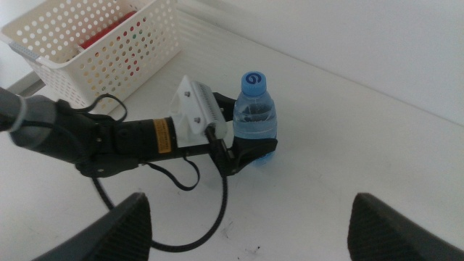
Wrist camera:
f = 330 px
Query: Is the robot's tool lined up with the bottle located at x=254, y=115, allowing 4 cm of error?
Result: No.
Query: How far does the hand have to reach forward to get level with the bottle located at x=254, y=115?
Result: 314 mm.
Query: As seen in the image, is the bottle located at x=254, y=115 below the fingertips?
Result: No.
